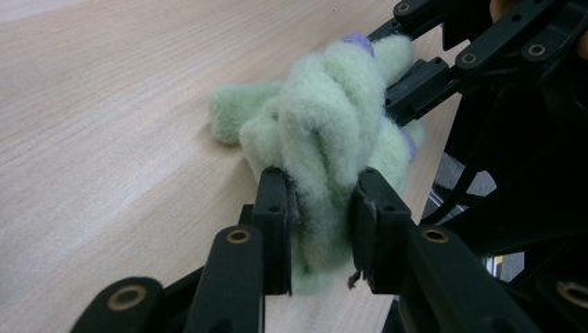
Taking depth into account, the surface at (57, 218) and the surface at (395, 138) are 12.0cm apart.
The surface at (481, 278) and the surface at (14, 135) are 13.4cm apart.
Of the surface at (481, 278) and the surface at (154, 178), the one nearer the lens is the surface at (481, 278).
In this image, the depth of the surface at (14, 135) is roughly 9.6cm.
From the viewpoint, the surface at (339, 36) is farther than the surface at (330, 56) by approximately 12.1cm.
